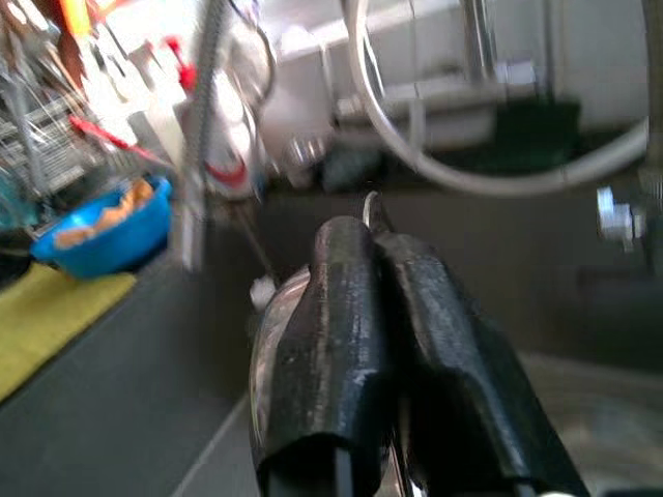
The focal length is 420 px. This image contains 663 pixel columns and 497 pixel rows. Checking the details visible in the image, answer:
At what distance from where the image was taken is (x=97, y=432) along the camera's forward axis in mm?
388

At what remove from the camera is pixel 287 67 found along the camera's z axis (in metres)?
0.435

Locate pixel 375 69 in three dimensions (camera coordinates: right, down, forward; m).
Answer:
(0.036, -0.142, 0.341)

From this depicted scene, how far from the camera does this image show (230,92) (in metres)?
0.467

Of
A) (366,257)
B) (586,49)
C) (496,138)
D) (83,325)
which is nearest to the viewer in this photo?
(366,257)

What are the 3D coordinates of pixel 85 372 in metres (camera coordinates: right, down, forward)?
(-0.229, 0.121, 0.385)

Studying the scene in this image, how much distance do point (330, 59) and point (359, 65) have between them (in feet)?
0.319

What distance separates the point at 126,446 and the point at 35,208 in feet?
1.151

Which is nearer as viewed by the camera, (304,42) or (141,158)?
(304,42)

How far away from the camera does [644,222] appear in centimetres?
28.0

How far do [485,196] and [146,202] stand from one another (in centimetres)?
35.4

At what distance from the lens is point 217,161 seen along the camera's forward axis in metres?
0.492

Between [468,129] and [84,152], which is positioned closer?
[468,129]

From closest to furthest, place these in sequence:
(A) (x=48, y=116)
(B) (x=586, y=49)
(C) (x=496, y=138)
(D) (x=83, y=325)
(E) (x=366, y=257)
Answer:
(E) (x=366, y=257), (B) (x=586, y=49), (C) (x=496, y=138), (D) (x=83, y=325), (A) (x=48, y=116)

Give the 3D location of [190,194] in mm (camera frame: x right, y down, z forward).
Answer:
(-79, -27, 232)

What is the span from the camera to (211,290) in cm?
48.3

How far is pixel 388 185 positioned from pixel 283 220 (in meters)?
0.145

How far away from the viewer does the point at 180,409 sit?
1.475 ft

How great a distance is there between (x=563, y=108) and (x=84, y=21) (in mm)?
529

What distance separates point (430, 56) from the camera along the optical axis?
34.4 centimetres

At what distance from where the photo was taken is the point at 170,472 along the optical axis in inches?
17.25

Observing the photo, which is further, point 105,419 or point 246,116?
point 246,116

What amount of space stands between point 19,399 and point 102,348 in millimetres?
71
